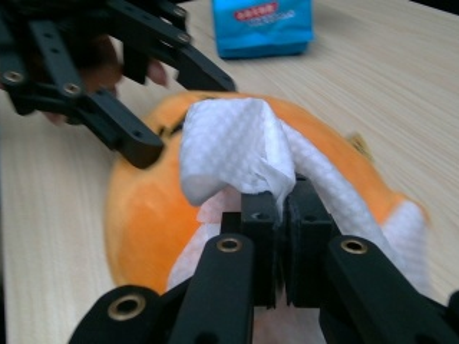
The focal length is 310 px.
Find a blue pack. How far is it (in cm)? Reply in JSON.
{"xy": [261, 27], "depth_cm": 34.5}
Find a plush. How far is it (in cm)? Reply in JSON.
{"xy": [152, 224], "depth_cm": 10.4}
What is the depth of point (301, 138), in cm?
10.5
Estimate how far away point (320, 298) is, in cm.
7.5
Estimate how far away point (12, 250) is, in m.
0.196
